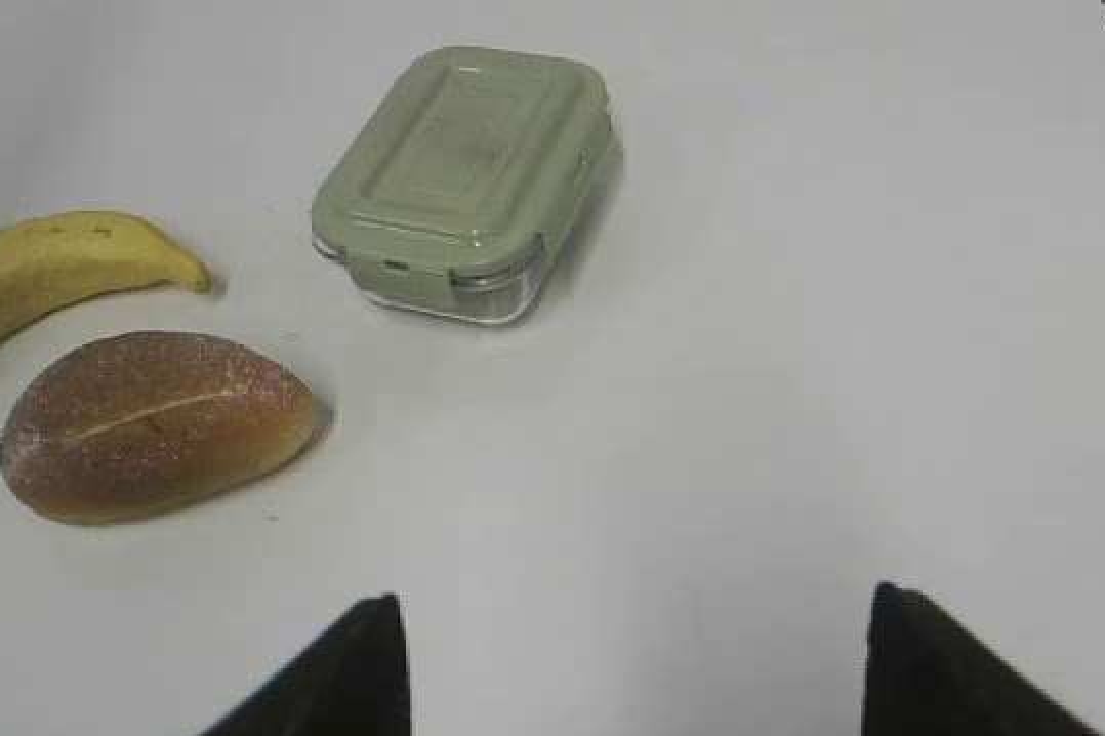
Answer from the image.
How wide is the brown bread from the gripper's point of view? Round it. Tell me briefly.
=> The breadth of the brown bread is about 7 centimetres.
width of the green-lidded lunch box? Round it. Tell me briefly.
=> Side to side, the width of the green-lidded lunch box is about 11 centimetres.
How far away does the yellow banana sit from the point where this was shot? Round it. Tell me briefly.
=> The yellow banana sits 45 centimetres from the camera.
